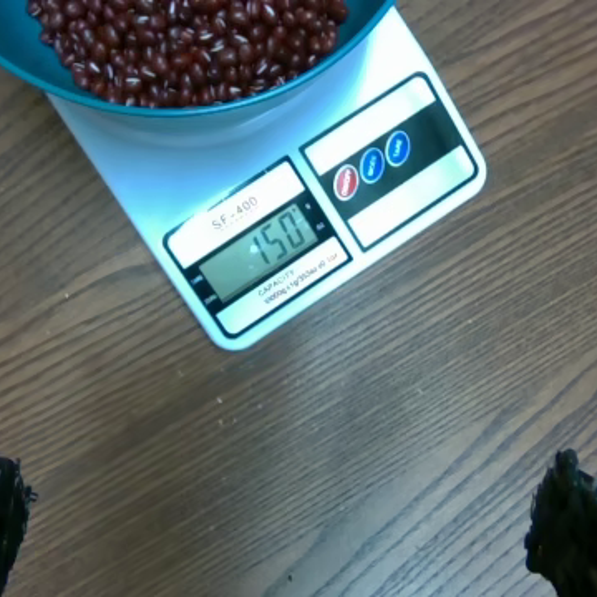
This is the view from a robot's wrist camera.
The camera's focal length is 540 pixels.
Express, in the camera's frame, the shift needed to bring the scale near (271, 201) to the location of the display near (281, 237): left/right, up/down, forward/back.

Right by 0.4 centimetres, down by 1.6 centimetres, forward by 0.5 centimetres

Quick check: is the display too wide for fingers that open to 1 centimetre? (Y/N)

Y

